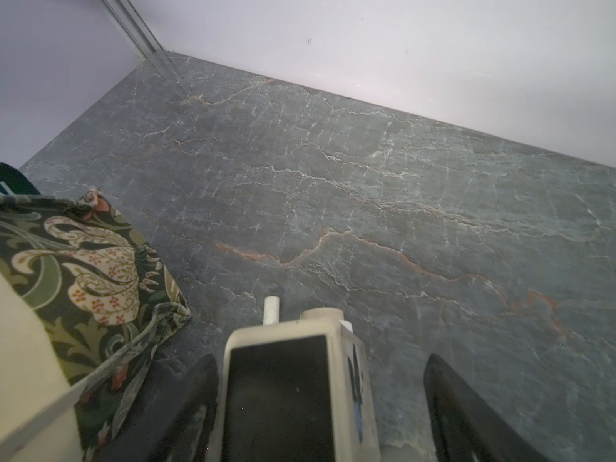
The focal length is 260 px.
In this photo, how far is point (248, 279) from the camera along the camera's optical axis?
8.03 inches

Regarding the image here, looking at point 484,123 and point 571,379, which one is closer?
point 571,379

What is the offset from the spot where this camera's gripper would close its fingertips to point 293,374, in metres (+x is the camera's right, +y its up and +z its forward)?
(-0.008, 0.008, -0.015)

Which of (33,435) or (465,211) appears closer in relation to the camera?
(33,435)

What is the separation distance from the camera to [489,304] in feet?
0.48

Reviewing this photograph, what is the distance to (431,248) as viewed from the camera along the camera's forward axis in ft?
0.56

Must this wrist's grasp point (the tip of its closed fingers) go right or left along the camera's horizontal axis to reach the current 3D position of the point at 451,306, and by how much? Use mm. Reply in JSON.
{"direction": "right", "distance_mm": 82}

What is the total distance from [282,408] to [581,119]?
0.761 ft

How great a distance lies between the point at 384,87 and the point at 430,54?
53 mm

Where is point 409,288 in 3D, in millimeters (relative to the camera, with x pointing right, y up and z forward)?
(66, -34, 165)

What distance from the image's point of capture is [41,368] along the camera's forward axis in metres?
0.12

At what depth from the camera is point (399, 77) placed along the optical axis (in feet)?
0.74

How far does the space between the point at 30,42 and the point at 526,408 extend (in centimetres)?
65.7

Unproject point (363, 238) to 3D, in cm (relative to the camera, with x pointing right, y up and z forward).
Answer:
(4.1, -0.5, 18.9)

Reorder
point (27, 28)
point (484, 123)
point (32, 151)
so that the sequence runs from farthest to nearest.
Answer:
point (32, 151) → point (27, 28) → point (484, 123)

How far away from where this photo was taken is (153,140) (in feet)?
1.10

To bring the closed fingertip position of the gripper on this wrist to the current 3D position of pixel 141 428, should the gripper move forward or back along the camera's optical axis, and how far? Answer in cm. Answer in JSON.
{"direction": "back", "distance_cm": 3.1}

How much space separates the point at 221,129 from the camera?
30.2 cm

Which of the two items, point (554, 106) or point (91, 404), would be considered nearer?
point (91, 404)

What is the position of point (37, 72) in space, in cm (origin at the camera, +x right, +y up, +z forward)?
(-40.6, 22.2, 39.8)

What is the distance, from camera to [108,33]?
1.414ft

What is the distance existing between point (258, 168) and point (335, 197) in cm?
8.9

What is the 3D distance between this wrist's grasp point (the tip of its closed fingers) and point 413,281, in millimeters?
97

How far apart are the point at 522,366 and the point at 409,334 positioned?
0.06 meters

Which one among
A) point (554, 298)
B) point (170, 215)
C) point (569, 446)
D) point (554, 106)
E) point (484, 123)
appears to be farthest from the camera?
point (170, 215)

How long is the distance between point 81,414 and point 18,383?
1.25 inches

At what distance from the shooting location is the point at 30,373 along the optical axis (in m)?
0.12
